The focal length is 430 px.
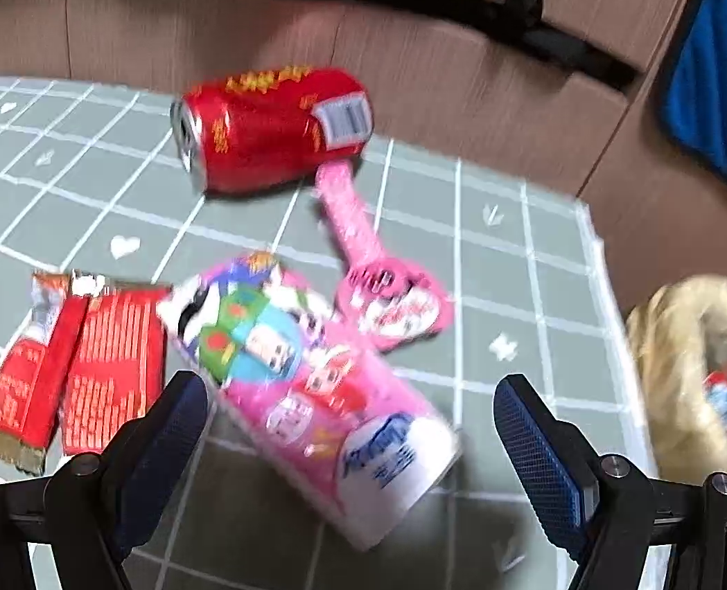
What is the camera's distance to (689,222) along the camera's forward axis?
0.305m

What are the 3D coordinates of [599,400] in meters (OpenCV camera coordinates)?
(0.120, 0.056, 0.189)

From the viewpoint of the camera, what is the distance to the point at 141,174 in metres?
0.213

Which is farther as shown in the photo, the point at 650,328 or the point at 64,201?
the point at 650,328

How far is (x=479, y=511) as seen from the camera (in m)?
0.145

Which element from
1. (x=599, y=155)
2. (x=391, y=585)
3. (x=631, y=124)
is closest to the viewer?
(x=391, y=585)

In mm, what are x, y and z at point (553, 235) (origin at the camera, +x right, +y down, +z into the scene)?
(126, -38, 261)

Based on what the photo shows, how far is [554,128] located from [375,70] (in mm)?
134

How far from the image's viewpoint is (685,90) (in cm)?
21.1

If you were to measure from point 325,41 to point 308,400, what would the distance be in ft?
0.738

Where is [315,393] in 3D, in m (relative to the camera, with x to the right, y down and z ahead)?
(-0.015, 0.032, 0.134)

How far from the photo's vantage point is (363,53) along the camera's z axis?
0.244 meters

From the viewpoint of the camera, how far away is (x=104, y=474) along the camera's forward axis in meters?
0.066

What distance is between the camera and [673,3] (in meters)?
0.176

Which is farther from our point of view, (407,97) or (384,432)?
(407,97)

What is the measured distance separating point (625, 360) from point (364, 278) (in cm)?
16.0

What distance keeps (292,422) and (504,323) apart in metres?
0.126

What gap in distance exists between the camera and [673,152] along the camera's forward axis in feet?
0.850

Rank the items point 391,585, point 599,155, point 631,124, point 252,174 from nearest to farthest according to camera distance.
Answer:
point 391,585 < point 252,174 < point 631,124 < point 599,155

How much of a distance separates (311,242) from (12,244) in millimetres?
160

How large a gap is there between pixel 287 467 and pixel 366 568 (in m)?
0.047

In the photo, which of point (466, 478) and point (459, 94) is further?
point (459, 94)

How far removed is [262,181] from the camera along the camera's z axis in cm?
20.6
